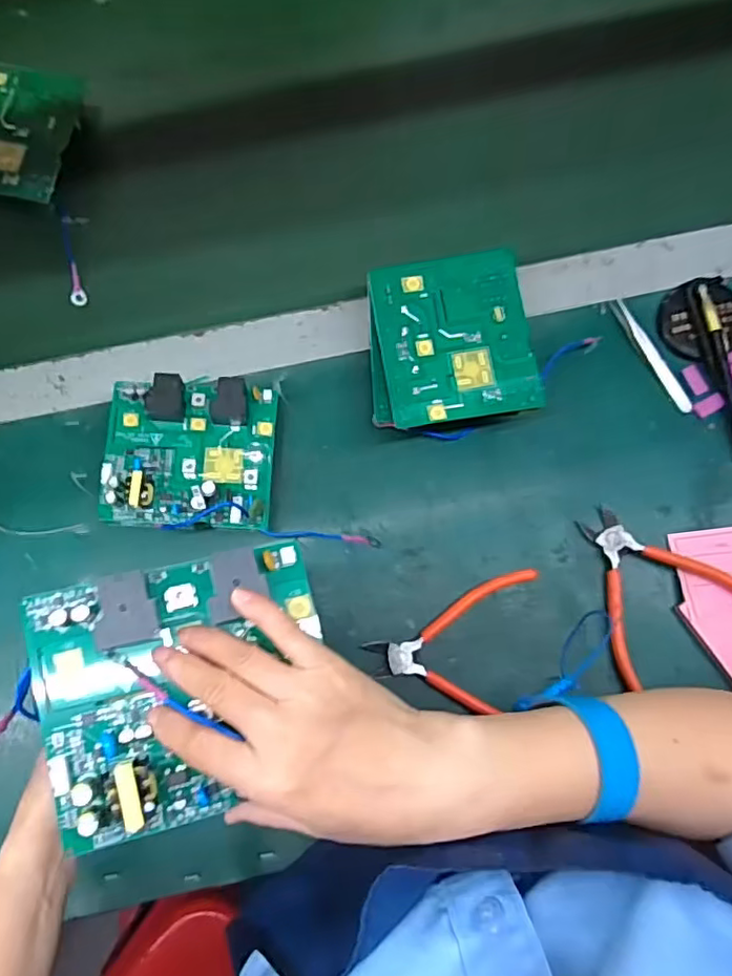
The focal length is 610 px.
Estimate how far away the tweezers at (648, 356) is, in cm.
52.1
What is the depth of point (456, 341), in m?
0.473
